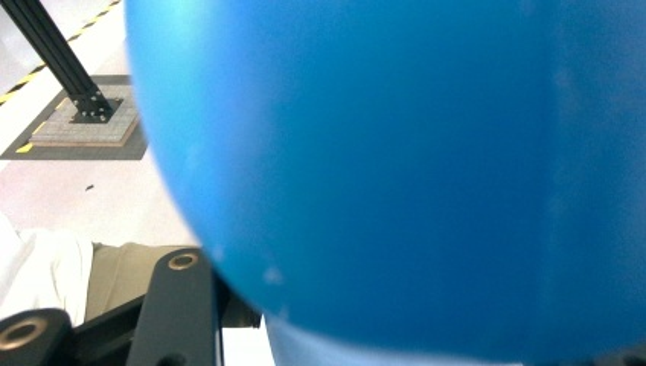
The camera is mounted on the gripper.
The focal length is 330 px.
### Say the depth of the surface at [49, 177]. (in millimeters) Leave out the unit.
1210

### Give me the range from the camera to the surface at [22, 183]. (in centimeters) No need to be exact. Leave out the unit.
119

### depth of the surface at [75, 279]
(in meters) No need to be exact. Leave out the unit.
0.38

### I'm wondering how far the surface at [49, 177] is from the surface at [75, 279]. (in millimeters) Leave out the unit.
1107

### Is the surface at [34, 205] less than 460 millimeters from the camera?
No.

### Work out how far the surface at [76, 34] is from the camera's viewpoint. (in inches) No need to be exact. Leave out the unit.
78

